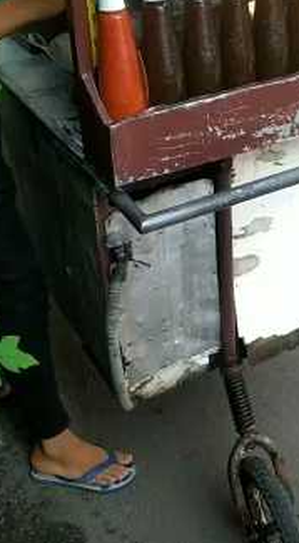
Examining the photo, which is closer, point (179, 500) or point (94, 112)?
point (94, 112)

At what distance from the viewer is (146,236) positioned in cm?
203

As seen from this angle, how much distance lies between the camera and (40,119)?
2.13m

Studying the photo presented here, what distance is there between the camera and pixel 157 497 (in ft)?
8.32

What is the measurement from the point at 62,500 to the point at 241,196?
132 centimetres

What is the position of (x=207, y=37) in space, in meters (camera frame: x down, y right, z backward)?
(-0.54, 0.14, -1.79)

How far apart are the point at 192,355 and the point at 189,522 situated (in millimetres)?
563

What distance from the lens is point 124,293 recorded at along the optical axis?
2055 millimetres

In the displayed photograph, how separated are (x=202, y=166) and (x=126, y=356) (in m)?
0.57

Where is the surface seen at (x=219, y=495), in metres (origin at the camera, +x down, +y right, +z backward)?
(0.72, 0.23, -2.51)

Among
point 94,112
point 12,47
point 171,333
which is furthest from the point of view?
point 12,47

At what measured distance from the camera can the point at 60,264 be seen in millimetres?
2491

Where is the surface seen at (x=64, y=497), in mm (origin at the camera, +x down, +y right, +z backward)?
(735, -276, -2578)

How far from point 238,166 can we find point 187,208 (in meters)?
0.36

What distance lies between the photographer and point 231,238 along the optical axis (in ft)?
6.66

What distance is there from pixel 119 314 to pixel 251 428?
51 centimetres

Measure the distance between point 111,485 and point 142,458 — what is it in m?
0.17

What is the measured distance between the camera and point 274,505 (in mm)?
2048

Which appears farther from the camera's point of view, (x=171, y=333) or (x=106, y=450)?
(x=106, y=450)

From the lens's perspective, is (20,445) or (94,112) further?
(20,445)

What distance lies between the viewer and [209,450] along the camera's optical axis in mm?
2671

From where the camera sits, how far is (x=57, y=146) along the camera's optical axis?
2052mm

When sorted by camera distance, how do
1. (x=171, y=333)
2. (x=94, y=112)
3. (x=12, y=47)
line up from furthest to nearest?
(x=12, y=47)
(x=171, y=333)
(x=94, y=112)
